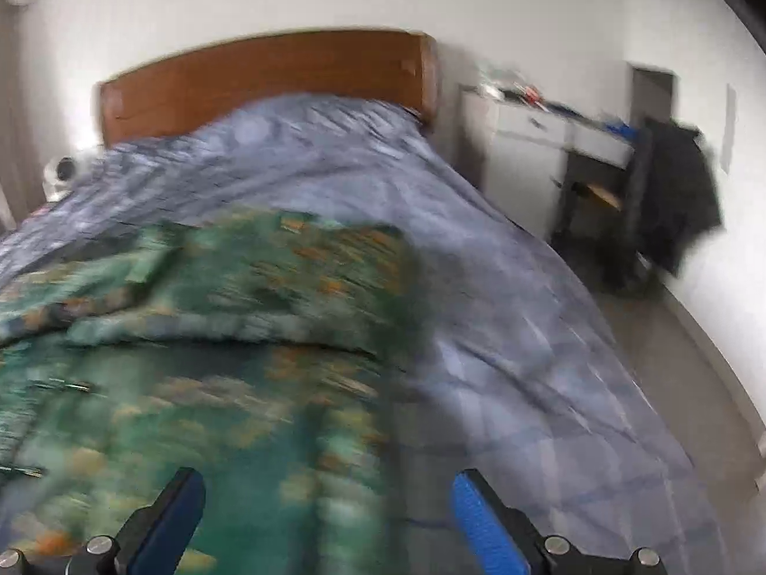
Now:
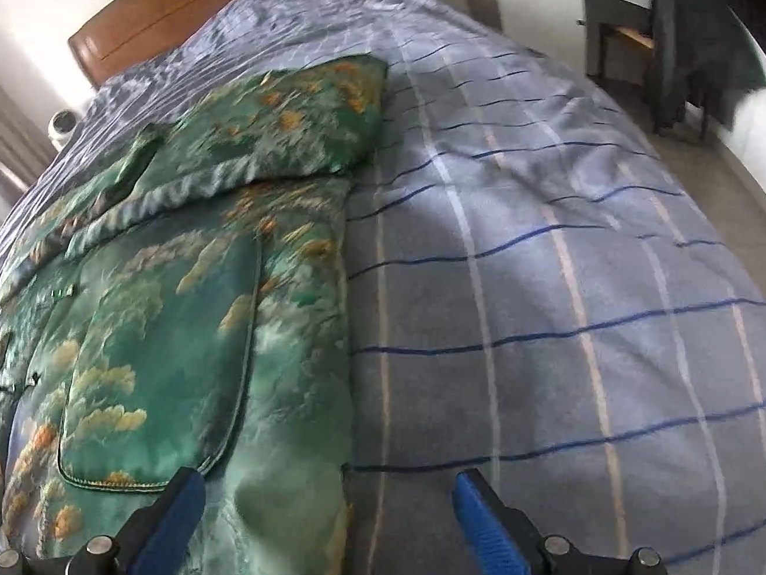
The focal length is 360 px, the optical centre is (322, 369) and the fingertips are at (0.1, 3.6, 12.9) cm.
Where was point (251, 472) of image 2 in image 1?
out of view
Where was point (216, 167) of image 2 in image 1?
[258, 315]
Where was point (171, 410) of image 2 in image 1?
[241, 558]
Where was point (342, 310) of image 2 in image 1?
[394, 493]
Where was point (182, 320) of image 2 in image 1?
[242, 474]
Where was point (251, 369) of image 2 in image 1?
[322, 534]
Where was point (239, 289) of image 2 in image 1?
[301, 458]
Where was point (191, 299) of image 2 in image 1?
[250, 456]
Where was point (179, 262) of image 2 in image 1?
[231, 413]
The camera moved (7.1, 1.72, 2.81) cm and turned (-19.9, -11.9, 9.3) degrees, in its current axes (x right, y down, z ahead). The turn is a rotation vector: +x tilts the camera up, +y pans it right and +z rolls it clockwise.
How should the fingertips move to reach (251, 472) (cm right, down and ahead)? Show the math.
Match in image 1: out of view, so can't triangulate
Depth by eye ≈ 11.2 cm
Right of the camera = (x − centre x) × depth / focal length = (251 − 322) × 11.2 / 360 = -2.2 cm
Down from the camera = (y − centre y) × depth / focal length = (472 − 369) × 11.2 / 360 = 3.2 cm
From the fingertips = (right, down, depth) − fingertips = (-2.2, 3.2, 11.2) − (0.1, 3.6, 12.9) = (-2.3, -0.4, -1.7) cm
Between the fingers? maybe
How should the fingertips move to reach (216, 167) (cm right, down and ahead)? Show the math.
Match in image 1: (258, 315)
Lens distortion: too large to triangulate
Depth by eye ≈ 22.9 cm
Right of the camera ≈ -7.9 cm
Down from the camera ≈ -15.1 cm
From the fingertips = (right, down, depth) − fingertips = (-7.9, -15.1, 22.9) − (0.1, 3.6, 12.9) = (-8.0, -18.7, 10.0) cm
Between the fingers? no
